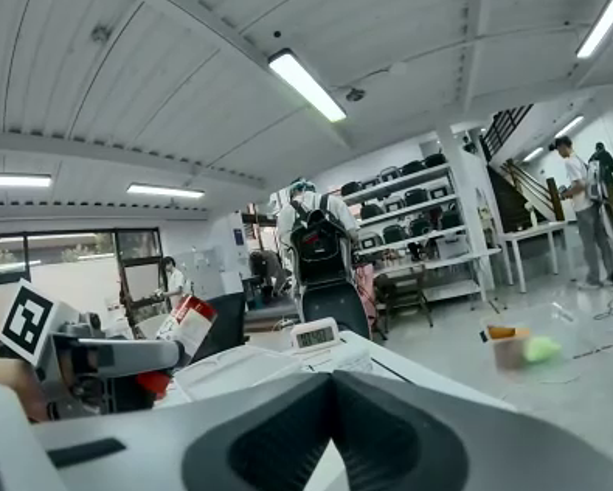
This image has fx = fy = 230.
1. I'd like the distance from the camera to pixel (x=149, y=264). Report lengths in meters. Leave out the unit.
4.4
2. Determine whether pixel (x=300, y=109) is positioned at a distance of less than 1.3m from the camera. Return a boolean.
false
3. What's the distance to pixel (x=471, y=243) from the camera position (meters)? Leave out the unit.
2.7
